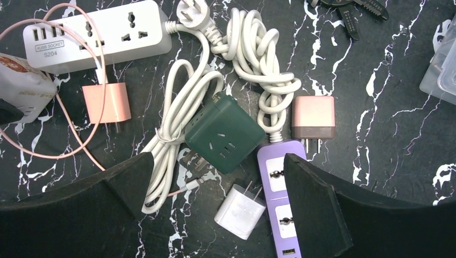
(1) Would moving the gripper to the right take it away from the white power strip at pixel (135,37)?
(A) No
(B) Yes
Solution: (B) Yes
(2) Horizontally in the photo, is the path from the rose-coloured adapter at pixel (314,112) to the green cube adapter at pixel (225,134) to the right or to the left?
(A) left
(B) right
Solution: (A) left
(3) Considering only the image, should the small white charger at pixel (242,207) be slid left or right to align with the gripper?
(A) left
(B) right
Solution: (A) left
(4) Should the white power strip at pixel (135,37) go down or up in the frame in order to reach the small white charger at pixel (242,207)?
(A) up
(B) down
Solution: (B) down
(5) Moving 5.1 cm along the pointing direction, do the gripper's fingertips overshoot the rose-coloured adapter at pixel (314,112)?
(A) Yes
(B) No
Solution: (B) No
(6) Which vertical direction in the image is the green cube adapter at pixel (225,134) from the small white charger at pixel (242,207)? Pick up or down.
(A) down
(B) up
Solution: (B) up
